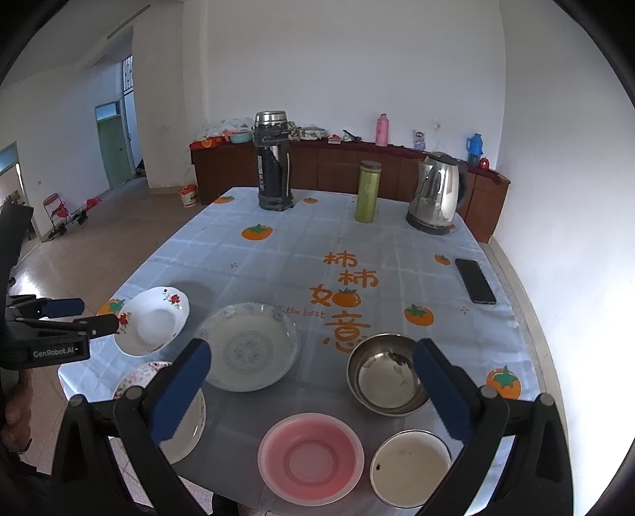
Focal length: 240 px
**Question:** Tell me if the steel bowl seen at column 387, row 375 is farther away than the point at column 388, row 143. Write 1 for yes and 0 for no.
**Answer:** 0

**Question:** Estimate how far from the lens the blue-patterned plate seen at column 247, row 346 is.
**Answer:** 37.9cm

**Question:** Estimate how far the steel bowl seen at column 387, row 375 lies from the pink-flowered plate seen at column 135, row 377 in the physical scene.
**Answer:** 39.8cm

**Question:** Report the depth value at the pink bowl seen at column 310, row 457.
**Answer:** 24.5cm

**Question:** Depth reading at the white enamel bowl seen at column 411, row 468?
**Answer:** 22.0cm

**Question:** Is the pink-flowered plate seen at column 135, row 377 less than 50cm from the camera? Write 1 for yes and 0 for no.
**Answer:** 1

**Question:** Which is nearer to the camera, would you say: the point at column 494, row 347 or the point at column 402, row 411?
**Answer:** the point at column 402, row 411

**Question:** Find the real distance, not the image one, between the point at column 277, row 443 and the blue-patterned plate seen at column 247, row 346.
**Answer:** 17.7cm

